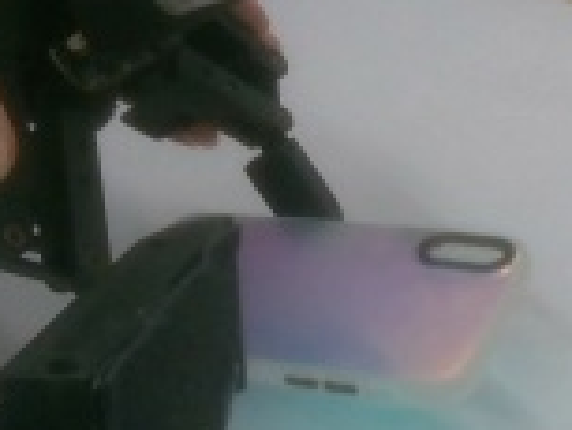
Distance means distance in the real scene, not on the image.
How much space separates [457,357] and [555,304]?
10.7 cm

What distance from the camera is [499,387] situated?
27.4cm

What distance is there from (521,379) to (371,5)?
378mm

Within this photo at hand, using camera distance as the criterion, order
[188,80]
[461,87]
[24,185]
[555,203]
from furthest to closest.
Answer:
[461,87], [555,203], [188,80], [24,185]

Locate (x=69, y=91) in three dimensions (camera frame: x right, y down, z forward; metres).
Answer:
(-0.058, -0.034, 0.242)

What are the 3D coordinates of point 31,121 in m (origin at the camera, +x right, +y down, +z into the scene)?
(-0.066, -0.025, 0.235)

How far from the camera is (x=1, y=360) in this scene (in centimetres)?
32.3

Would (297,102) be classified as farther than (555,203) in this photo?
Yes

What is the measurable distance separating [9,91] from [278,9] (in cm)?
39.2

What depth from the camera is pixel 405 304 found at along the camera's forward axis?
24.0cm

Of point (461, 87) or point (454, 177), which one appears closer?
point (454, 177)

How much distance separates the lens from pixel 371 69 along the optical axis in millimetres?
502

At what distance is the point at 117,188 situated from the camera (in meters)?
0.416

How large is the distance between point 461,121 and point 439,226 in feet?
0.325

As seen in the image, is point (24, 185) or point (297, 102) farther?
point (297, 102)

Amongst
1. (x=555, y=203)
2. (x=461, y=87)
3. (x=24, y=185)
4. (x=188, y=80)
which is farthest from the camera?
(x=461, y=87)

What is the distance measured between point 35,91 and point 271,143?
9.1 centimetres

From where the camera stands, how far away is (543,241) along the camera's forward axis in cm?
33.9

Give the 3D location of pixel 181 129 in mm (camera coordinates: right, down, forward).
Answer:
(-36, -31, 308)

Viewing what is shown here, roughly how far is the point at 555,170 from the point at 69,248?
246 millimetres

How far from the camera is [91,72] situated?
241 mm

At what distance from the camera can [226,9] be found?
29.0cm

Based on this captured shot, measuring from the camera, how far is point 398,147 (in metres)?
0.419
